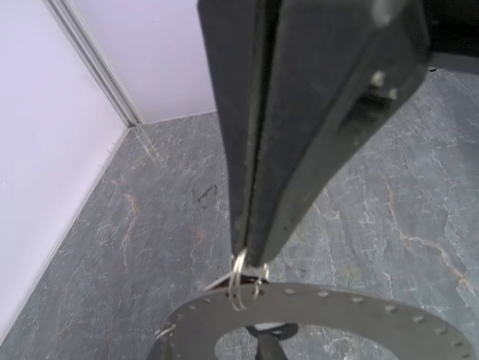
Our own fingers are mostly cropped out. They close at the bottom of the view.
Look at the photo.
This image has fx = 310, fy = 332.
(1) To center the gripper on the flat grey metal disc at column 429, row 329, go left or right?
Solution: right
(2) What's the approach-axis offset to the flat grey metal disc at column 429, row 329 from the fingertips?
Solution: roughly 0.008 metres
